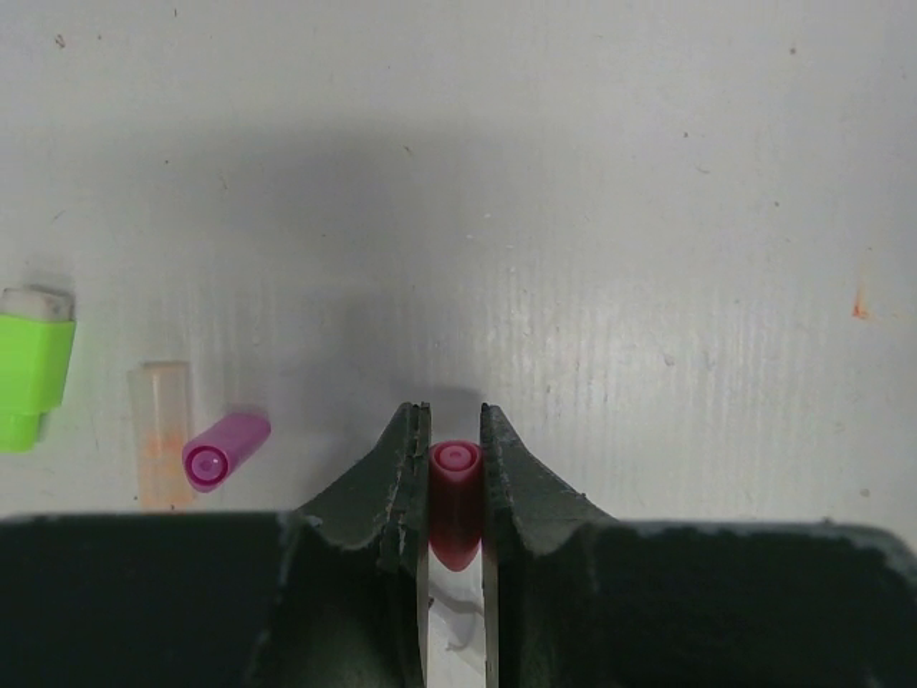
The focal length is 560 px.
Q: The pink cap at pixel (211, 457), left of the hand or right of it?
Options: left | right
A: left
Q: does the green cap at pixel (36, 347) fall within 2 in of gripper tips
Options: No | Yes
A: No
